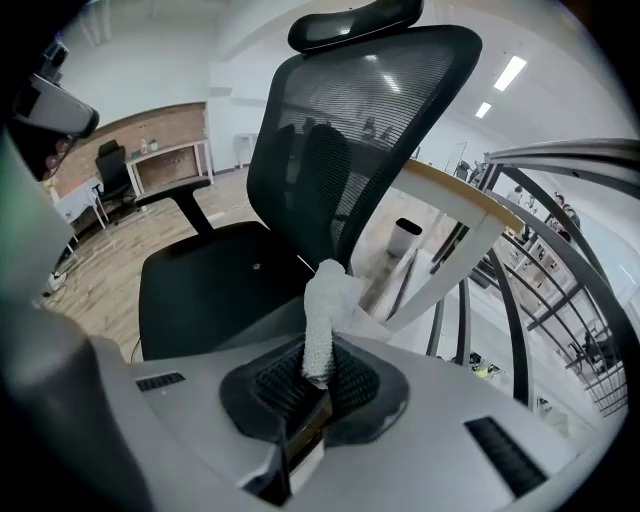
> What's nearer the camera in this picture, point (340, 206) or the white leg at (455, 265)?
point (340, 206)
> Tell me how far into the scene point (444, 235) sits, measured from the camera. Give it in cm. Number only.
176.9
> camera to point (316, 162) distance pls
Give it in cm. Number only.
24.7
